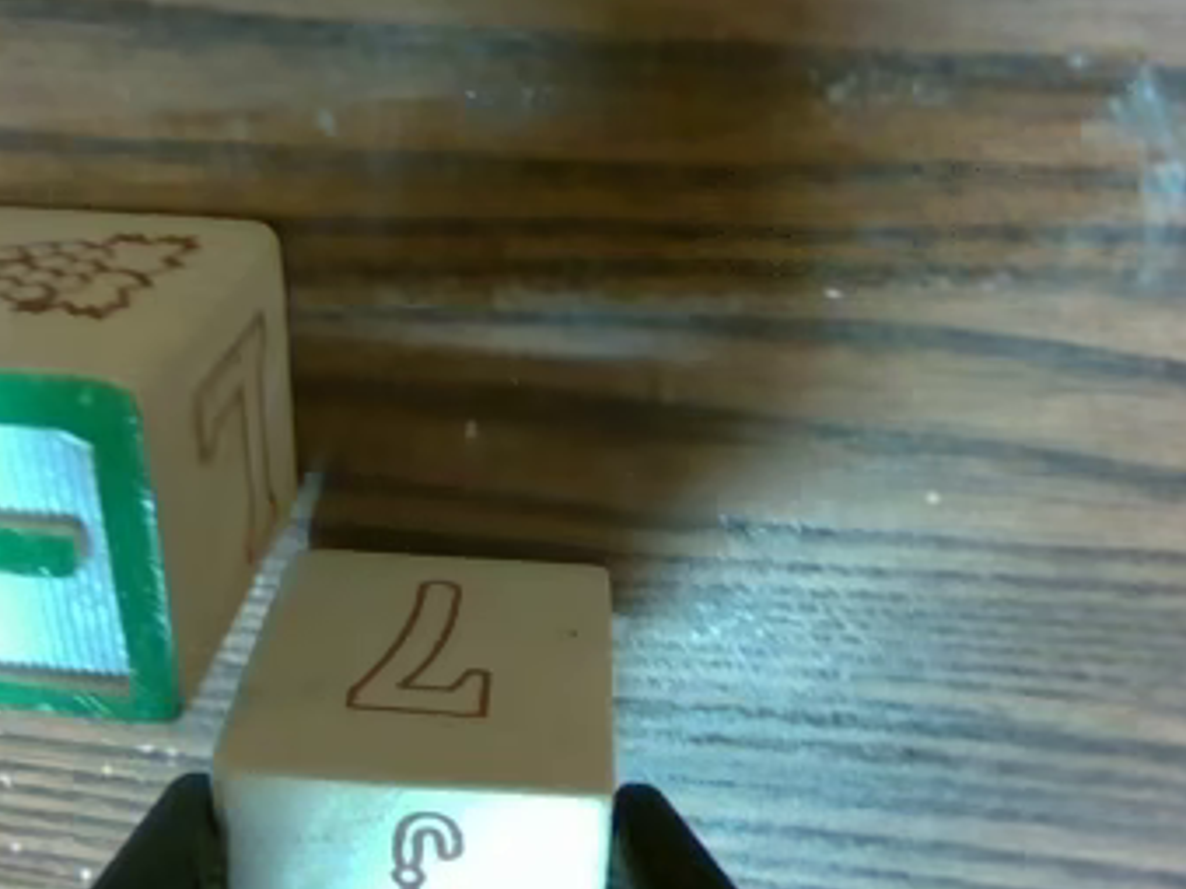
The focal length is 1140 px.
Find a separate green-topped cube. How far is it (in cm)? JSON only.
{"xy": [19, 407], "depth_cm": 7.3}
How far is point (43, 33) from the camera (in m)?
0.093
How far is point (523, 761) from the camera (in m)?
0.085
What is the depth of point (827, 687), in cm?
11.0
